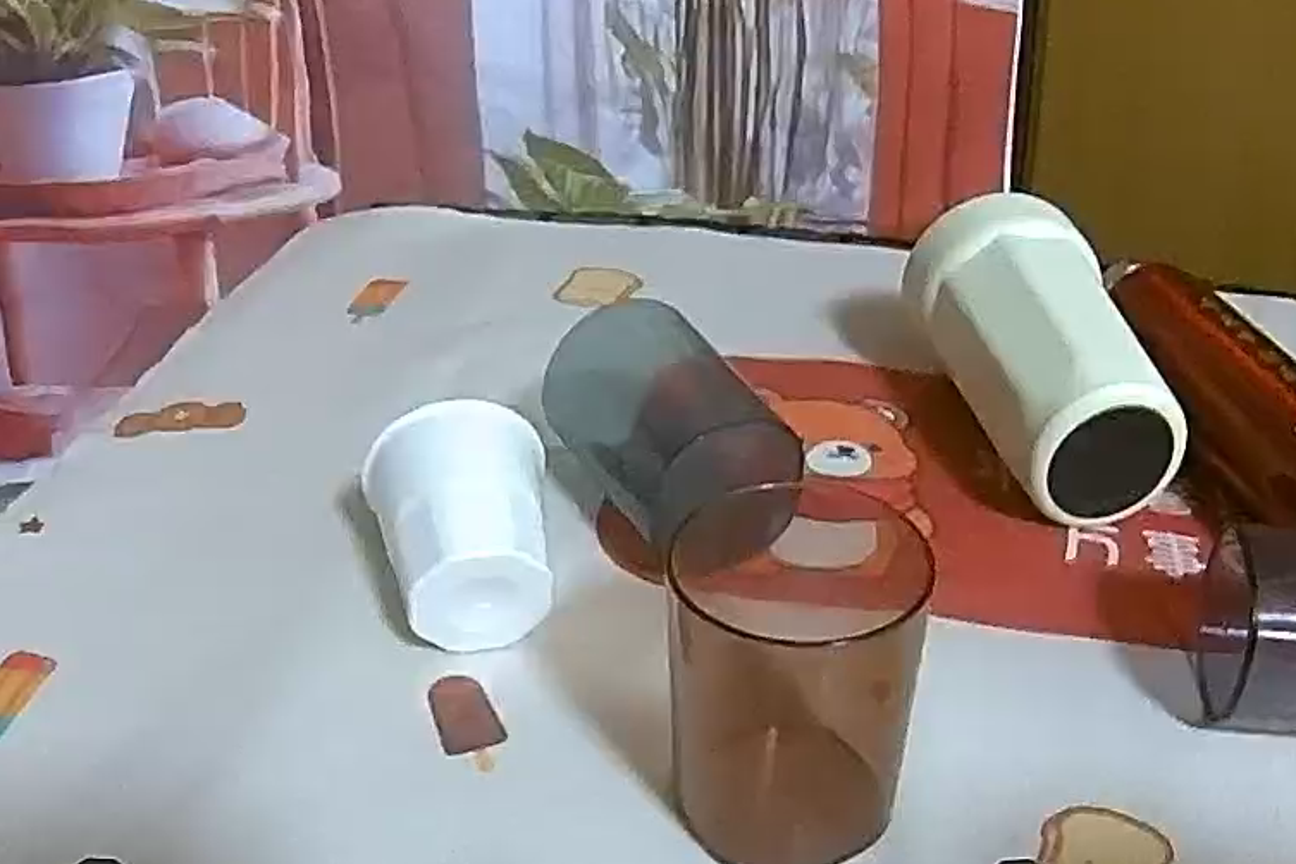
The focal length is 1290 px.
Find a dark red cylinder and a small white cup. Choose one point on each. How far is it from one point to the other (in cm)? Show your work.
Dark red cylinder: pixel (1277, 446), depth ≈ 43.9 cm
Small white cup: pixel (455, 469), depth ≈ 42.7 cm
Gap across the image ≈ 31.1 cm
Depth gap = 43.9 − 42.7 = 1.2 cm
Straight-line distance = √(gap across the image² + depth gap²) = √(31.1² + 1.2²) = 31.1 cm
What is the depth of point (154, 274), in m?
0.98
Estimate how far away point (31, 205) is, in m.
0.95
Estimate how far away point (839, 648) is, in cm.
30.3
